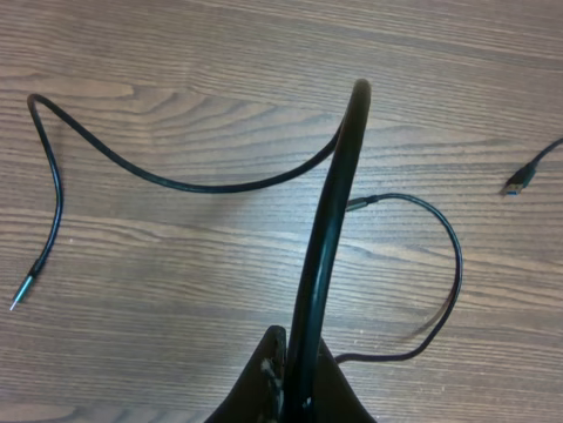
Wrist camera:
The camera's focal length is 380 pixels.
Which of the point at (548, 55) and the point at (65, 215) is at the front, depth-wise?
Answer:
Should be the point at (65, 215).
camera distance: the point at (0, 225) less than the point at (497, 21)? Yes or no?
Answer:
yes
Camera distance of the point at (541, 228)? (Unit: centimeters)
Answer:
Close to 37.9cm.
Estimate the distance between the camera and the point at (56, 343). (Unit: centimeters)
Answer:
33.2cm.
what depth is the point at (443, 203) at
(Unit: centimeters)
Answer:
Estimated at 37.2cm.
